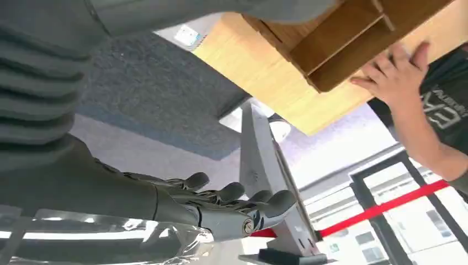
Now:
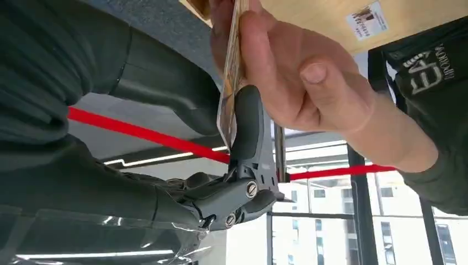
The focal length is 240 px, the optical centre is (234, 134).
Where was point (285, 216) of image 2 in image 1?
out of view
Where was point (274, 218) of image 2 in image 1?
out of view
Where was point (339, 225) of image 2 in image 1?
out of view
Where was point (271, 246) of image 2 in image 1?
out of view
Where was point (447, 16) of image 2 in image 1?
[453, 46]
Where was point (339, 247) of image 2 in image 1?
out of view
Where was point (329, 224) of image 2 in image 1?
out of view
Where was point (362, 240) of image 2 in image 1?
out of view
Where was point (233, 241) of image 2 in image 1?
out of view
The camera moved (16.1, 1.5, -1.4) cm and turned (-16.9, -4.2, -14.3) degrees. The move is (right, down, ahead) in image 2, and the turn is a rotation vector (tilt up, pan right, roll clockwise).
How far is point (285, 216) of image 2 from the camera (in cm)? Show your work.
In image 1: out of view, so can't triangulate
Depth ~ 368.8 cm
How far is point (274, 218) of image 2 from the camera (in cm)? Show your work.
In image 1: out of view, so can't triangulate
Depth ~ 376.7 cm
